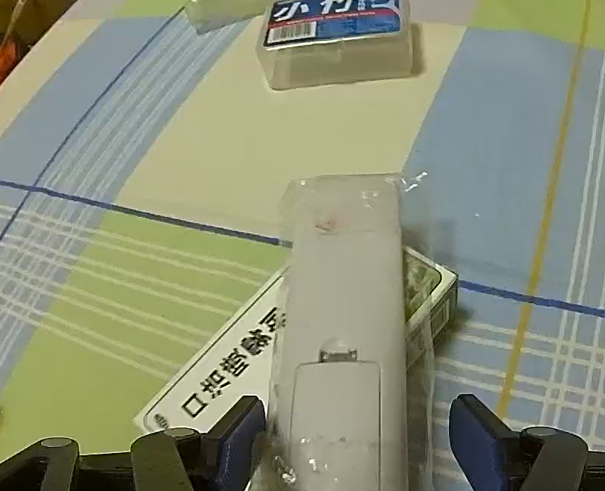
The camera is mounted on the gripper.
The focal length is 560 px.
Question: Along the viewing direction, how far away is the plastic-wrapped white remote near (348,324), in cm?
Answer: 16.9 cm.

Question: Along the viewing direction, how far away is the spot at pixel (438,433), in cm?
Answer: 18.4 cm.

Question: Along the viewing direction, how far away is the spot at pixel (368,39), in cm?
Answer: 27.9 cm.

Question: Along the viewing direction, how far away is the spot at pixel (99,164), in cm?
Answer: 31.2 cm.

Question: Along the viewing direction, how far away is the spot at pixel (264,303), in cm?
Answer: 19.8 cm.

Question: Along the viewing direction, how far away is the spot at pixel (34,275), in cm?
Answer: 27.6 cm.

